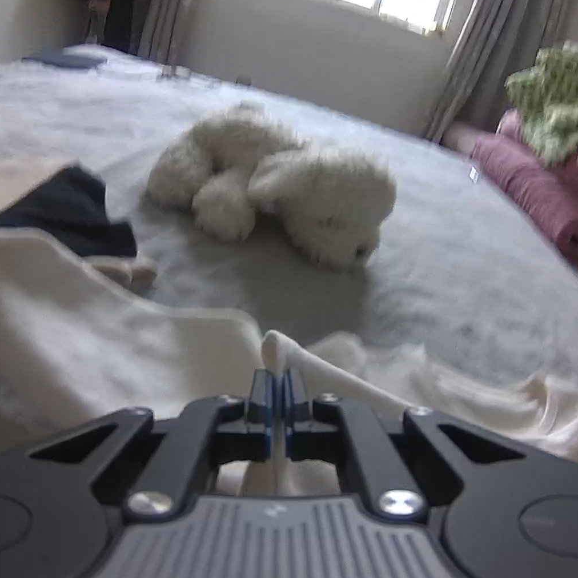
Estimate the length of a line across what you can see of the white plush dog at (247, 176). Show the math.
True size: about 26.0 cm
Endpoints: (172, 143), (379, 235)
Size in pixels = sqrt((379 - 172)^2 + (235 - 143)^2) = 227 px
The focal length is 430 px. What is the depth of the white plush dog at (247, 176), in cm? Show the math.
Depth = focal length * true size / size in pixels = 430 * 26.0 / 227 = 49.3 cm
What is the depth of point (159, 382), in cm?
23.0
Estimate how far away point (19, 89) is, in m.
0.773
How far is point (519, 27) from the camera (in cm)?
174.7
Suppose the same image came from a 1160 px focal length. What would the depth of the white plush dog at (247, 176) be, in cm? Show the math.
Depth = focal length * true size / size in pixels = 1160 * 26.0 / 227 = 132.9 cm
